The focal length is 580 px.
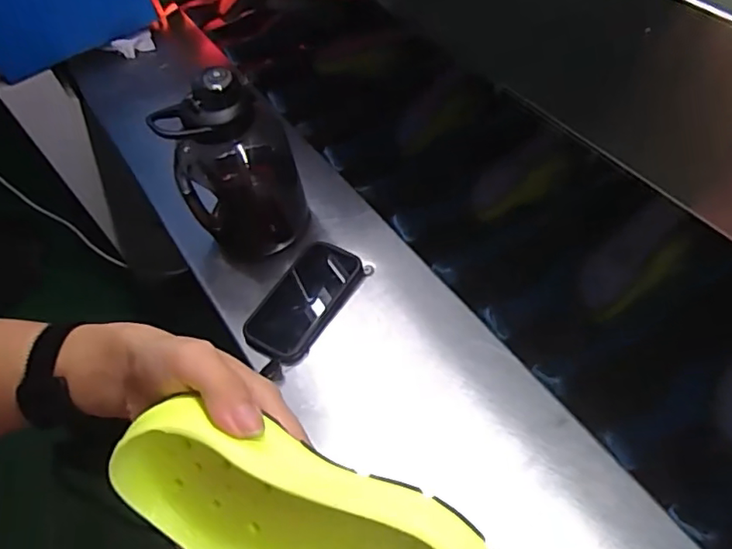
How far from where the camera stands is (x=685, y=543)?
48.4cm

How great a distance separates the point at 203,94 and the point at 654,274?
1.800ft

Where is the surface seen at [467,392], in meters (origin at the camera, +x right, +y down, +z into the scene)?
(0.105, 0.122, 0.591)

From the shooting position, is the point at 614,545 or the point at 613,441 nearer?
the point at 614,545

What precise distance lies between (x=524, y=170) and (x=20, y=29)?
1193 mm

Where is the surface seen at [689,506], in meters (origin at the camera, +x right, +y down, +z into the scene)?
(0.313, 0.224, 0.547)

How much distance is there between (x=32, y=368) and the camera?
330mm

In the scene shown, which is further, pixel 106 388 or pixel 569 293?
pixel 569 293

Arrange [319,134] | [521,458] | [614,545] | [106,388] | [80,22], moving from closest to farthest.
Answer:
[106,388]
[614,545]
[521,458]
[319,134]
[80,22]

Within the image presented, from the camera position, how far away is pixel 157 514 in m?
0.276

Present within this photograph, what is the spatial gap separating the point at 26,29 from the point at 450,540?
1.488m

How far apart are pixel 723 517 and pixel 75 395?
1.860 feet

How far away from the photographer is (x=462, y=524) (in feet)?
0.763

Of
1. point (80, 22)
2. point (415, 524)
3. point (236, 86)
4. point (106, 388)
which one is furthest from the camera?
point (80, 22)

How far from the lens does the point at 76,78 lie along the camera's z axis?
109.7 centimetres

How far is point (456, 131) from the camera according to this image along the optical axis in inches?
33.96

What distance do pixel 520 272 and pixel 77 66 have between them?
0.903m

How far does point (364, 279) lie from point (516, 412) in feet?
0.780

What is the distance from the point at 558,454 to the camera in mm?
542

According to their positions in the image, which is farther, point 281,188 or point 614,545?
point 281,188

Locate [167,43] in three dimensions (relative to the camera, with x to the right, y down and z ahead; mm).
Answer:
(-385, -447, 1135)

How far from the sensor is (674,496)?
554 millimetres

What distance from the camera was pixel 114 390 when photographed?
314mm
